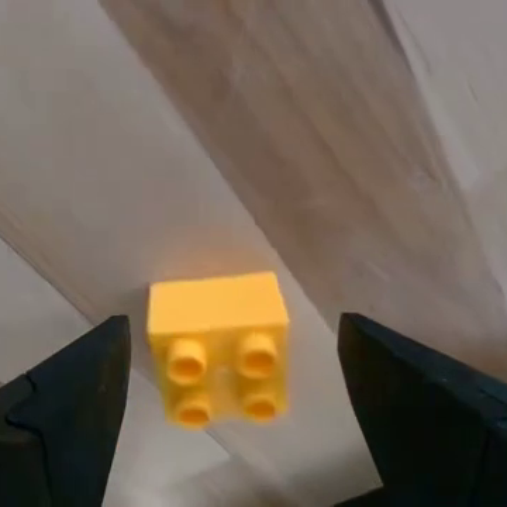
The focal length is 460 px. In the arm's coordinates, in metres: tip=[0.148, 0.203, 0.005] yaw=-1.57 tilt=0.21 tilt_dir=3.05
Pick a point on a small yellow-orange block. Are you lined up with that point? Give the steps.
Small yellow-orange block: pixel (216, 349)
Going straight down, the gripper lands at: (239, 331)
Gap right in the picture ≈ -0.006 m
Gap up in the picture ≈ 0.001 m
Picture right, in the arm's axes = (cos(yaw), sin(yaw)) = (cos(-1.57), sin(-1.57)) = (0.001, -1.000)
Picture up, in the arm's axes = (-sin(yaw), cos(yaw)) = (1.000, 0.001)
Move = gap right * picture right + gap up * picture up = -0.006 * (0.001, -1.000) + 0.001 * (1.000, 0.001) = (0.001, 0.006) m
Target = tip + move = (0.148, 0.203) + (0.001, 0.006) = (0.149, 0.209) m
Distance to move = sqrt(0.001^2 + 0.006^2) = 0.006 m
Lined up (within 0.02 m)? 0.006 < 0.02, so yes
